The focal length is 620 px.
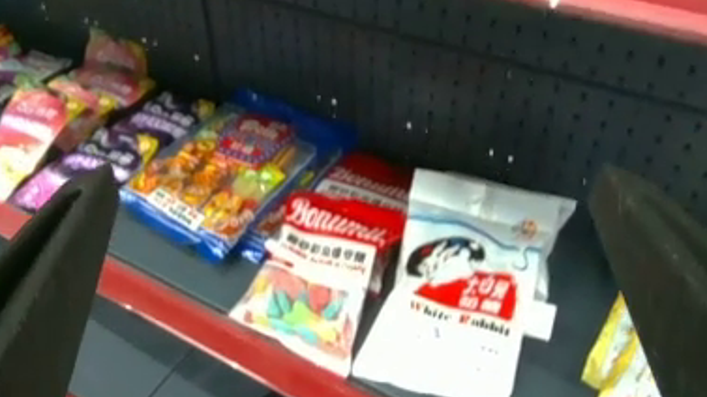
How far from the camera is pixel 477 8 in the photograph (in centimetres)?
57.8

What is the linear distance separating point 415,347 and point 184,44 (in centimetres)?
50.6

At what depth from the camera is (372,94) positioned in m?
0.700

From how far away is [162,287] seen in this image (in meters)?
0.586

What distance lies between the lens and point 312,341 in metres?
0.532

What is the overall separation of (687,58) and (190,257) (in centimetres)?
47.5

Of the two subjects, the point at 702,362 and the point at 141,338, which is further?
the point at 141,338

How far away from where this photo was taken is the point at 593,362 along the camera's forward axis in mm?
536

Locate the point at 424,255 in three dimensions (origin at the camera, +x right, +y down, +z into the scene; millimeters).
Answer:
(63, 52, 561)

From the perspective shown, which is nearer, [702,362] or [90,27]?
[702,362]

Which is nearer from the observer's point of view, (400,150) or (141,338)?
(400,150)

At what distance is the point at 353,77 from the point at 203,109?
0.203 metres

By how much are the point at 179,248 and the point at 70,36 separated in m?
0.483

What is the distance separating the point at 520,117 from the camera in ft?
2.069

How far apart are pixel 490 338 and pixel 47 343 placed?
462mm

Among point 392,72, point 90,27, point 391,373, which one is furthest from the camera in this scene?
point 90,27

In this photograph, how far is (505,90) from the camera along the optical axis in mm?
620

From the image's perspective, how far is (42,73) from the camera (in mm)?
859

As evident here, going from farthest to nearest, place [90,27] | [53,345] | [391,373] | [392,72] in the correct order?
[90,27] > [392,72] > [391,373] > [53,345]

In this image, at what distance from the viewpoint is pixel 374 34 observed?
2.127 feet

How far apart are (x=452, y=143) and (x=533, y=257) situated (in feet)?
0.593

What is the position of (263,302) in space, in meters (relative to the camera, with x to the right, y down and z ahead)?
(-0.083, 0.095, 0.557)

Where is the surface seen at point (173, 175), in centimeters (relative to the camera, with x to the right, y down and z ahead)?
(-19.7, -2.5, 66.0)
